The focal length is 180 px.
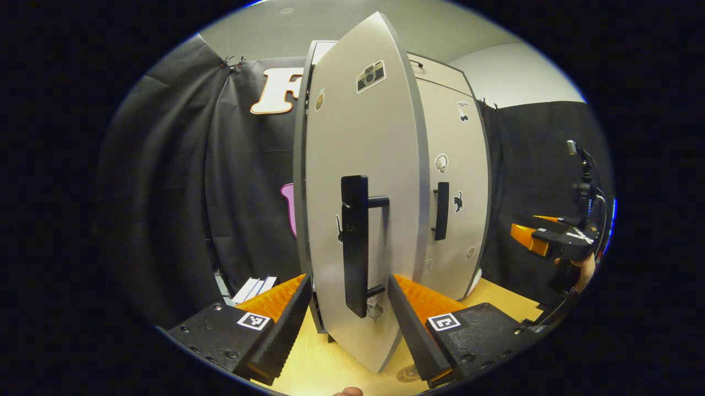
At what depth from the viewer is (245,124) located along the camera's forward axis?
1.732 ft

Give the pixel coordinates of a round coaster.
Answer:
(408, 374)

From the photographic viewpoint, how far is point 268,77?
1.660 ft

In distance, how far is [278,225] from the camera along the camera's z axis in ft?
2.037

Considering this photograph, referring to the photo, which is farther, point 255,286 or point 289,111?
point 289,111

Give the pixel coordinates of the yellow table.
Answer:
(325, 363)

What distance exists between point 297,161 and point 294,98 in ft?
1.516

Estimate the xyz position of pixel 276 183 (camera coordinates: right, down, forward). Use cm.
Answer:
(-27.5, -7.1, 60.2)

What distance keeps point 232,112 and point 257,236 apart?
0.578 metres

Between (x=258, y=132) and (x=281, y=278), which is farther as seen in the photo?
(x=281, y=278)

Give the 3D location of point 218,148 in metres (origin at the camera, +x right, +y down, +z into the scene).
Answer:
(-0.494, -0.220, 0.488)

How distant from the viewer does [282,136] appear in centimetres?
57.1

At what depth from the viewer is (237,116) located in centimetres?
51.0

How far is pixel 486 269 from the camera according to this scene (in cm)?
80.3

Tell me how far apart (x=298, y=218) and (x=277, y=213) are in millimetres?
357

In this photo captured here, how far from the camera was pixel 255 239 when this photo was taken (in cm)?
59.1

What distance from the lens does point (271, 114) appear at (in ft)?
1.784

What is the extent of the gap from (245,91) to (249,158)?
0.356 metres

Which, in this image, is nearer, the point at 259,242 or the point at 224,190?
the point at 224,190
